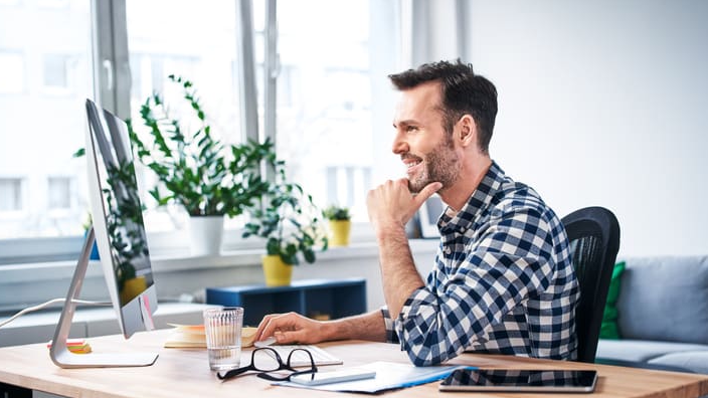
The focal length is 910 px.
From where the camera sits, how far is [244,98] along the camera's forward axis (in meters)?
4.56

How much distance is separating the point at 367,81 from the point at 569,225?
10.8ft

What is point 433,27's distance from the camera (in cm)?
541

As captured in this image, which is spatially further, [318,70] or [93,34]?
[318,70]

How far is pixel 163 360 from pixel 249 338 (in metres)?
0.25

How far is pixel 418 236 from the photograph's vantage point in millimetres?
5351

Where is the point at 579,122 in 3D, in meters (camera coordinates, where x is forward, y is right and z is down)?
(4.75, 1.18, -0.40)

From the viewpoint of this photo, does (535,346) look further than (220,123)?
No

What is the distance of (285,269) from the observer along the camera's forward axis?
4.12 meters

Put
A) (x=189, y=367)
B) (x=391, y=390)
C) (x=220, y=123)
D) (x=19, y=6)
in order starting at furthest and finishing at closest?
(x=220, y=123) > (x=19, y=6) > (x=189, y=367) > (x=391, y=390)

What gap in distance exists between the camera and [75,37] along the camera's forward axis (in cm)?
398

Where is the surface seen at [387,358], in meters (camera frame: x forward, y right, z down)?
(1.81, 0.07, 0.32)

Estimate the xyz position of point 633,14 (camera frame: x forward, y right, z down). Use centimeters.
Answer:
(454, 139, -92)

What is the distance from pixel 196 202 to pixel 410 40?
1882 millimetres

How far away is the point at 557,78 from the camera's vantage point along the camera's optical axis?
4849 mm

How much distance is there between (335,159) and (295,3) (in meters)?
0.88

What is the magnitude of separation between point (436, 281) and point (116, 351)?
30.1 inches

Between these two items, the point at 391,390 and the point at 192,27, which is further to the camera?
the point at 192,27

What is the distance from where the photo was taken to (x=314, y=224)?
15.1 ft

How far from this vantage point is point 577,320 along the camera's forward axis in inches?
75.3

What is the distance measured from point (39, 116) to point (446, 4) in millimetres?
2505

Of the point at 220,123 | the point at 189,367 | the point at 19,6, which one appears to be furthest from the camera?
the point at 220,123

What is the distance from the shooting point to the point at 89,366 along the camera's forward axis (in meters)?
1.82
